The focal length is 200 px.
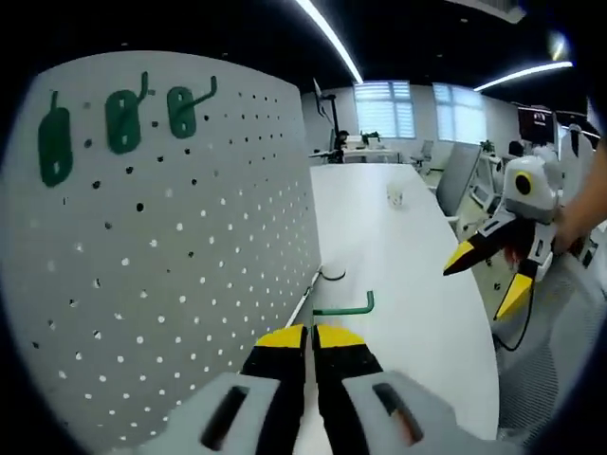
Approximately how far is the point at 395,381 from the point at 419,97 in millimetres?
6426

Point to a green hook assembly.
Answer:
(347, 311)

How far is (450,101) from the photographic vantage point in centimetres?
369.6

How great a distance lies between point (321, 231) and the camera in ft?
1.977

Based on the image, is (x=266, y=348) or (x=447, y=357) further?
(x=447, y=357)

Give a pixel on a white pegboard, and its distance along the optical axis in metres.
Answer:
(190, 246), 0.138 metres

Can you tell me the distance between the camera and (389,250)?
46.4 cm

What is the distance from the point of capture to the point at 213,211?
0.160m

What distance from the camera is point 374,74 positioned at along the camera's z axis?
4.000 meters

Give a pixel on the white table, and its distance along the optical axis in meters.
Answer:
(398, 265), 0.407 meters

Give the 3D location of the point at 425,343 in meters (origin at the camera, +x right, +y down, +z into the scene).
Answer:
(0.178, 0.167, 0.227)

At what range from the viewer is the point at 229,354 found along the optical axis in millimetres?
176

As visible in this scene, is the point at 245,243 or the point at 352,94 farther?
the point at 352,94

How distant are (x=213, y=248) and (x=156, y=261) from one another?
0.188ft

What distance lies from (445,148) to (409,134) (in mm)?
1193

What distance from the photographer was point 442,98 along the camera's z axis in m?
3.758

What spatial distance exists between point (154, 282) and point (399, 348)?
0.306 metres

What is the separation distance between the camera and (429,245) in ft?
1.494

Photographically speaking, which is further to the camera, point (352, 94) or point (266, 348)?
point (352, 94)

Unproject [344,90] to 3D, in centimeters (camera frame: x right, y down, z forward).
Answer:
(108.9, -400.9, 460.2)
